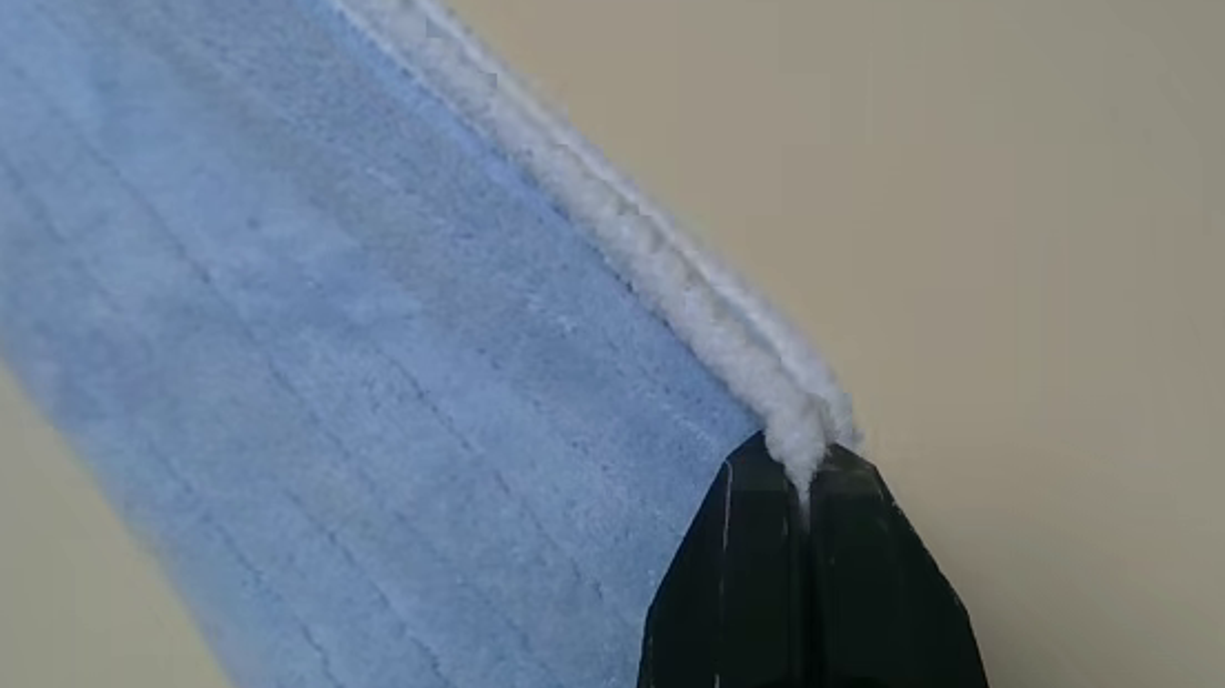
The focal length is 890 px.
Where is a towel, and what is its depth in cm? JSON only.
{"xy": [411, 391], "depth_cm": 13.9}
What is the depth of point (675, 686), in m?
0.082
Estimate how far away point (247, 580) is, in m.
0.130
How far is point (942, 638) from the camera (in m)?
0.082
